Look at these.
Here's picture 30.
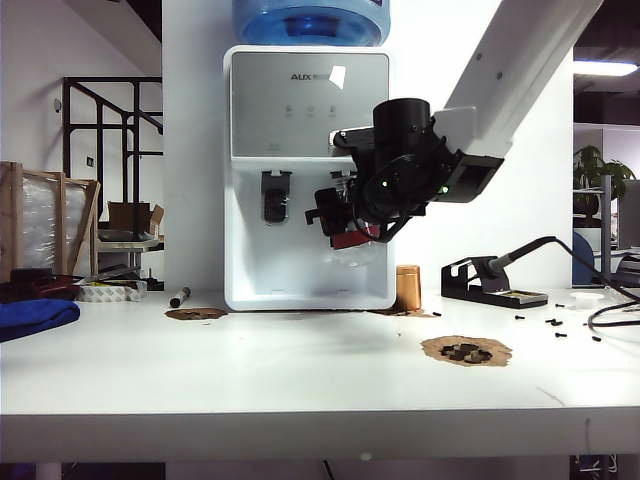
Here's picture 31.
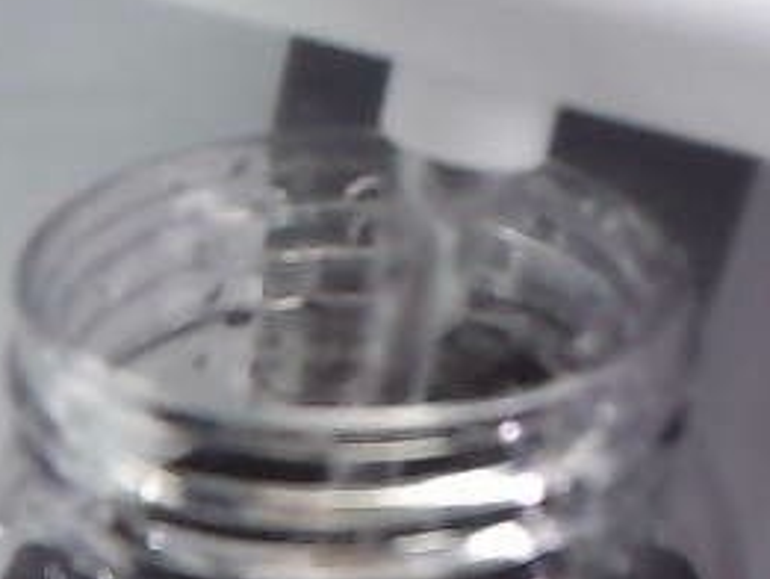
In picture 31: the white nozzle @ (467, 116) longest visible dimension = 11 mm
